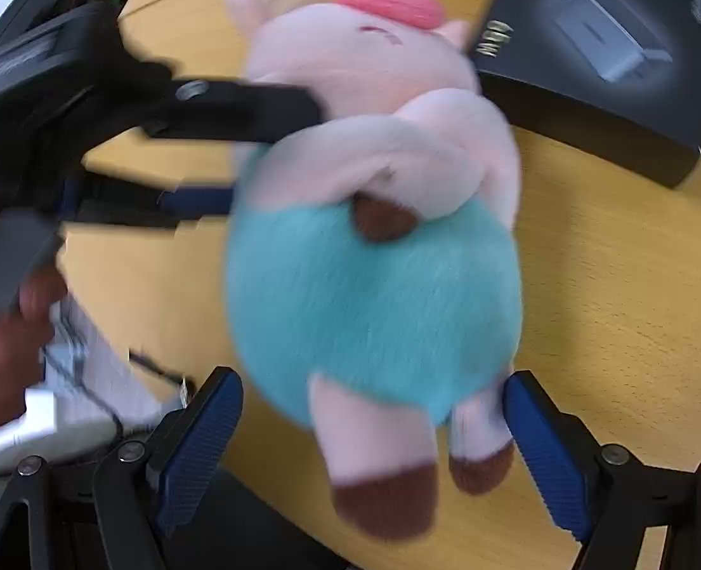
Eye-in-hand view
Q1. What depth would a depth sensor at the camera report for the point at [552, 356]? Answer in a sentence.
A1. The camera sees the point at [552, 356] at a depth of 164mm.

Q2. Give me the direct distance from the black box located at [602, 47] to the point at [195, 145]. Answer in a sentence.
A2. As the crow flies, the black box located at [602, 47] to the point at [195, 145] is 312mm.

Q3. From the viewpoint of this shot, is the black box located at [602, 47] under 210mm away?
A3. Yes.

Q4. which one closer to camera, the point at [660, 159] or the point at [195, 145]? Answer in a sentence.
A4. Comparing the point at [660, 159] with the point at [195, 145], the nearer to the camera is the point at [660, 159].

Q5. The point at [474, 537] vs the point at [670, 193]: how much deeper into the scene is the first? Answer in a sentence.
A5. The additional distance from the camera to the point at [474, 537], beyond the point at [670, 193], is 33mm.

